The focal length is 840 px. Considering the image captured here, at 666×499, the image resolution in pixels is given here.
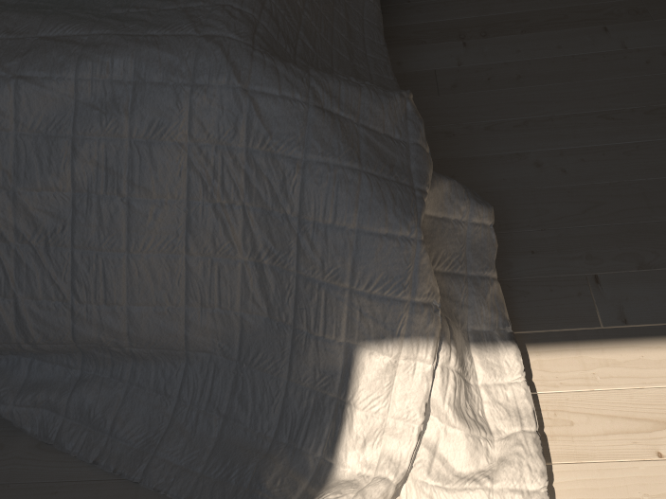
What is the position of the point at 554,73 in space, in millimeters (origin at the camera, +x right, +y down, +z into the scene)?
(484, -385, 1821)

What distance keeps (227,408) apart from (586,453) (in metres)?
0.49

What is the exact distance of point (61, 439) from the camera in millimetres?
1263

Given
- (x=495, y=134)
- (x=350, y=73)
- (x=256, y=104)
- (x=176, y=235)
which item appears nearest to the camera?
(x=256, y=104)

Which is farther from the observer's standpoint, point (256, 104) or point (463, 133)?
point (463, 133)

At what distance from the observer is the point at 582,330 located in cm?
131

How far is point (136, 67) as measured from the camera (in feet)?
3.59

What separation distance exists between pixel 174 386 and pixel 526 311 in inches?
21.9

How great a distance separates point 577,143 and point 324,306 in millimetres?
755

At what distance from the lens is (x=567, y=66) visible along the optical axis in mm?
1833

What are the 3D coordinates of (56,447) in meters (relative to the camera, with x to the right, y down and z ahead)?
(-0.41, 0.29, 1.26)

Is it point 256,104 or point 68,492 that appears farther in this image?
point 68,492

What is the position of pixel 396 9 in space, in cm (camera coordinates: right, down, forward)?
(17, -62, 212)

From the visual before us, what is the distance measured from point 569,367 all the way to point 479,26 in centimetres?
102

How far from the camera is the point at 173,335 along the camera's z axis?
3.98 feet

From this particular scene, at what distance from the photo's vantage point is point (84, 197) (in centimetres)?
114

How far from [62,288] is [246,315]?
0.26 metres

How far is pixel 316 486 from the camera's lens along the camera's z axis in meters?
1.14

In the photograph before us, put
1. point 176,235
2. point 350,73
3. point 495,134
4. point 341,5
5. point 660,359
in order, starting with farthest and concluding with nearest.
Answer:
point 495,134 > point 341,5 > point 350,73 > point 660,359 > point 176,235

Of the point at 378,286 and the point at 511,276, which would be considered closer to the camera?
the point at 378,286

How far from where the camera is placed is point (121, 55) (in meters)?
1.10

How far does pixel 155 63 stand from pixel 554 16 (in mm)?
1230

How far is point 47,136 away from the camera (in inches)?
44.0
